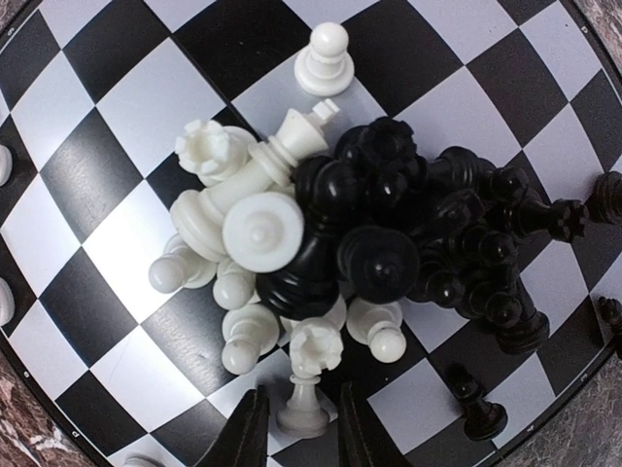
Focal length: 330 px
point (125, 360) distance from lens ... 94 mm
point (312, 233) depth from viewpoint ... 67 mm
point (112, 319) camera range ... 93 mm
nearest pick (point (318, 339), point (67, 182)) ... point (318, 339)
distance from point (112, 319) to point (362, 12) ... 123 mm
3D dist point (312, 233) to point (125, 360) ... 78 mm
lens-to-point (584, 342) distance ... 95 mm
